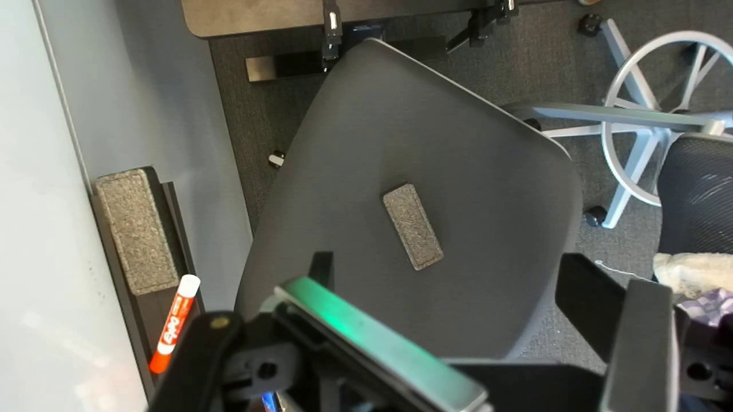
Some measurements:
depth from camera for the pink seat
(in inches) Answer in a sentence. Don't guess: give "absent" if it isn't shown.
absent

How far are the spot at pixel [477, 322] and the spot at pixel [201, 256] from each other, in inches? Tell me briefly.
~20.3 in

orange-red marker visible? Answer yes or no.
Yes

